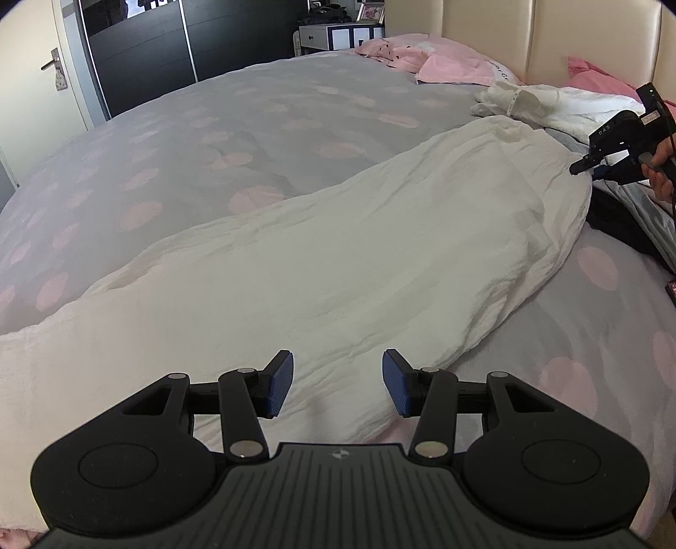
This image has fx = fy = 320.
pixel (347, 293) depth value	0.28 meters
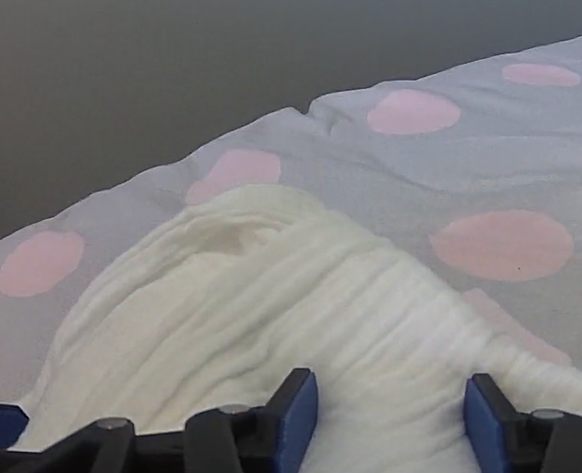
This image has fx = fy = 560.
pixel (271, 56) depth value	1.26 meters
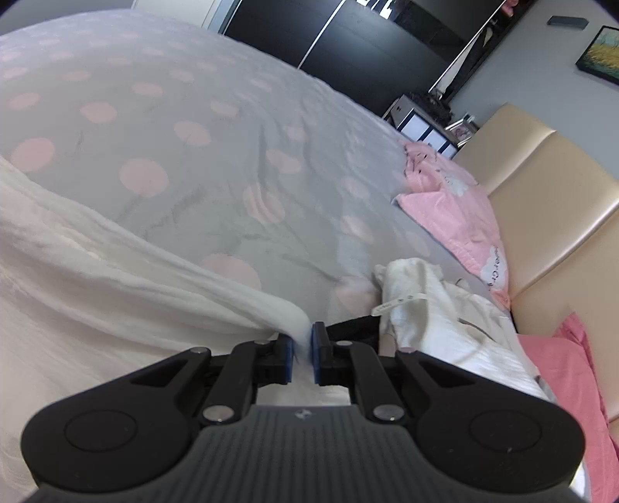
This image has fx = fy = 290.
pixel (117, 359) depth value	0.17 meters
